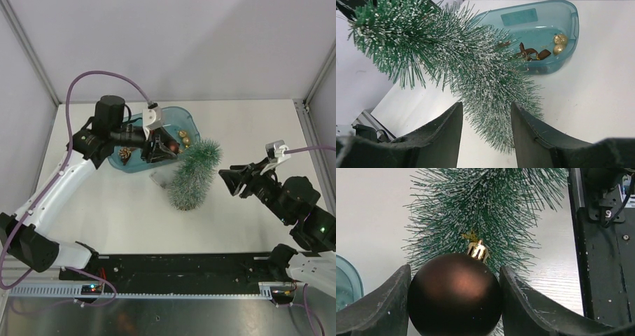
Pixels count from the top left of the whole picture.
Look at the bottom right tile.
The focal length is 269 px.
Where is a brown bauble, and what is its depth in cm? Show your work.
Location: (455, 306)
Endpoints: (421, 335), (488, 268)
Size in pixels = √((488 − 421)² + (335 − 268)²) = 95 px
Actual size ≈ 4.5 cm
Depth = focal length × actual size / size in pixels = 269 × 4.5 / 95 = 12.7 cm
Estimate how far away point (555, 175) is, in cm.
16.0
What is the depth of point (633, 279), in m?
0.464
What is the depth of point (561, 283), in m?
0.469
